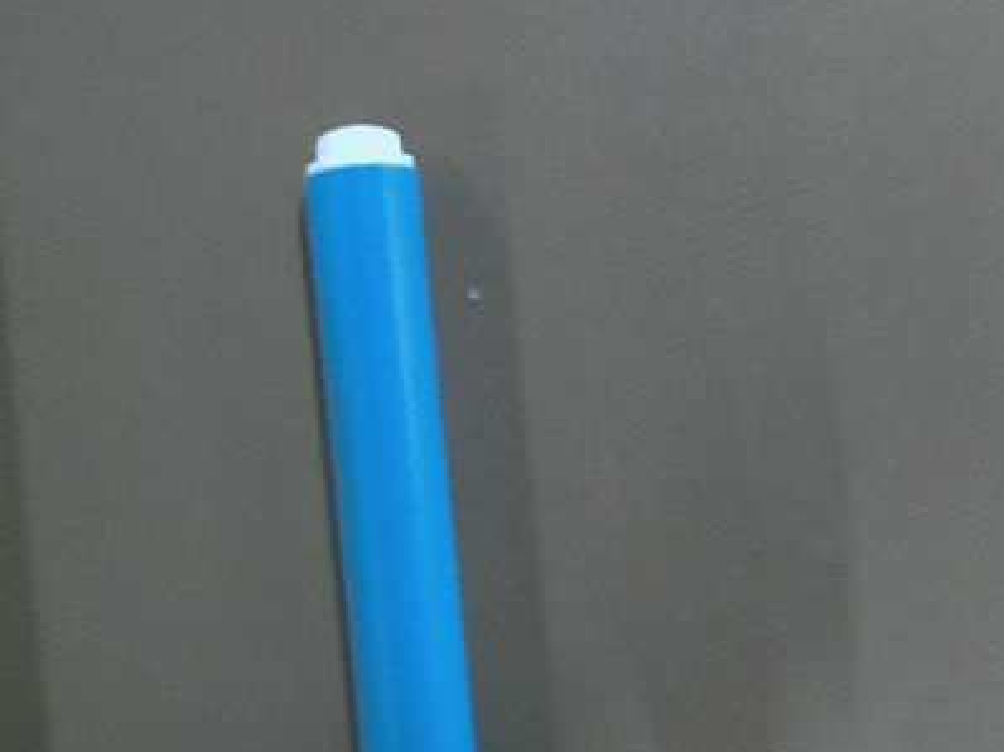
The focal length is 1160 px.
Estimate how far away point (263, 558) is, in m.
0.166
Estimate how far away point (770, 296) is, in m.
0.166
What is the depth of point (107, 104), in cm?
17.1
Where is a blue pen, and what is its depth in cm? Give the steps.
Location: (367, 225)
Edges: (337, 511), (448, 500)
Apparent span = √((448 - 337)² + (511 - 500)²) = 112 px
True span ≈ 1.5 cm
Depth = focal length × true span / apparent span = 1160 × 1.5 / 112 = 15.5 cm
